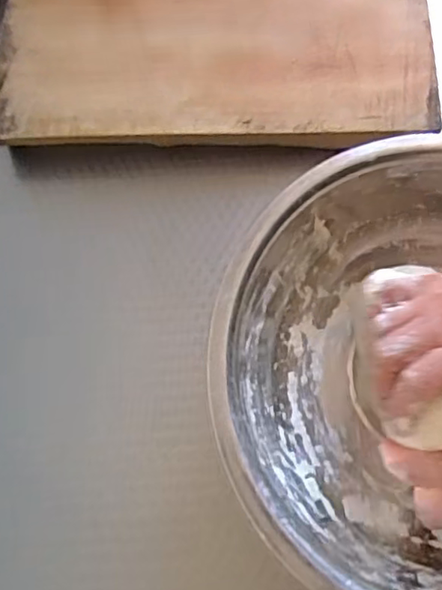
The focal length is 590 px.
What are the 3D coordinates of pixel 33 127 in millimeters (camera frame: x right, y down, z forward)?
(-151, -140, 499)

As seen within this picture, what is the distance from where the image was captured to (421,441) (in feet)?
1.144

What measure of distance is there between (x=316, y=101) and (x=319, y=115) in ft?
0.045

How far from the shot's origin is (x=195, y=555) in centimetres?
43.8

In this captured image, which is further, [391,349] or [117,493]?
[117,493]

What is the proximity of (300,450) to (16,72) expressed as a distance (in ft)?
1.264

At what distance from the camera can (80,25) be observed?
0.531 meters

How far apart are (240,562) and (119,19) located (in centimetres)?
44.6

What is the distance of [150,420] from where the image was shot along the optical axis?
0.459 meters

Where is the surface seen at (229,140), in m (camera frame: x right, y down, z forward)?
(0.007, -0.131, 0.488)

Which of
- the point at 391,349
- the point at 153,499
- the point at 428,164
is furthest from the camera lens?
the point at 153,499

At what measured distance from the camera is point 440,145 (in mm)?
391

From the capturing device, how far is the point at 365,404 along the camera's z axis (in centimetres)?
43.6

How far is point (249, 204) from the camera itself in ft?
1.609

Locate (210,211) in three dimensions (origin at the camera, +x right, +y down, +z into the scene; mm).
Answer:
(-7, -72, 496)

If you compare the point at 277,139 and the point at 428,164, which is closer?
the point at 428,164

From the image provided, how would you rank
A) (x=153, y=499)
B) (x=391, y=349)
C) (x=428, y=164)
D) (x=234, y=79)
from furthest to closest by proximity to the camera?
1. (x=234, y=79)
2. (x=153, y=499)
3. (x=428, y=164)
4. (x=391, y=349)

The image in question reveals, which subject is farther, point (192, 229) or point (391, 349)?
point (192, 229)

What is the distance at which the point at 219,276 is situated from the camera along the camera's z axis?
0.478 meters

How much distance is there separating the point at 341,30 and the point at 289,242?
0.224m

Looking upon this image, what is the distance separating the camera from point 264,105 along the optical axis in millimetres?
480

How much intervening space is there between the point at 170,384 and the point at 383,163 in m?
0.222

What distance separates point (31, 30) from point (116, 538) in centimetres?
41.3
